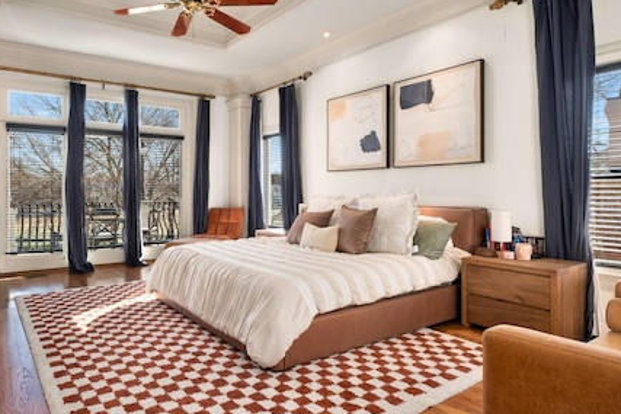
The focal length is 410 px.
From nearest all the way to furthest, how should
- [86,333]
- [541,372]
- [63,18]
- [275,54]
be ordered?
[541,372] < [86,333] < [63,18] < [275,54]

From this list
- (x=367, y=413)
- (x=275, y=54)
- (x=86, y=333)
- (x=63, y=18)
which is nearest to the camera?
(x=367, y=413)

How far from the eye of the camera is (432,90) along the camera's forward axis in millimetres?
4269

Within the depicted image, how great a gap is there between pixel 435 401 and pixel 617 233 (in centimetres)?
201

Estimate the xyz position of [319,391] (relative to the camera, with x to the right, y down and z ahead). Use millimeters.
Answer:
(30, 1015, 2355)

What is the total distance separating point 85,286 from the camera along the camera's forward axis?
4.45 meters

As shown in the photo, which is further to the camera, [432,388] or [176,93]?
[176,93]

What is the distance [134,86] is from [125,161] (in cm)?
114

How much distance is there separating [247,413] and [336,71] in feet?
14.1

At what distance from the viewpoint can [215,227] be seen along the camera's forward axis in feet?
21.3

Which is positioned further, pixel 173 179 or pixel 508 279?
pixel 173 179

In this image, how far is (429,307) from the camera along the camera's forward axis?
3.48m

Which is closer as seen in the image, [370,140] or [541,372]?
[541,372]

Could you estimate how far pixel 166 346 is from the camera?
9.42 feet

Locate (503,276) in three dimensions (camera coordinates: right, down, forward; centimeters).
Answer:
(141, 51, 336)

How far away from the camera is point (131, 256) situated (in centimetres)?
574

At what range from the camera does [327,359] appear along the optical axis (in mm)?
2809

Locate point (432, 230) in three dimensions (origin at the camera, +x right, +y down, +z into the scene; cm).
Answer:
(102, 19, 377)

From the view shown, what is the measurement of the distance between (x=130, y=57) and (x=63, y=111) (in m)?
1.20

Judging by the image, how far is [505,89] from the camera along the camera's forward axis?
12.5ft

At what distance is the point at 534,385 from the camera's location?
1.41m

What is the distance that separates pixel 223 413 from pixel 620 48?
3526 millimetres

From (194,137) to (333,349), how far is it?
4776mm
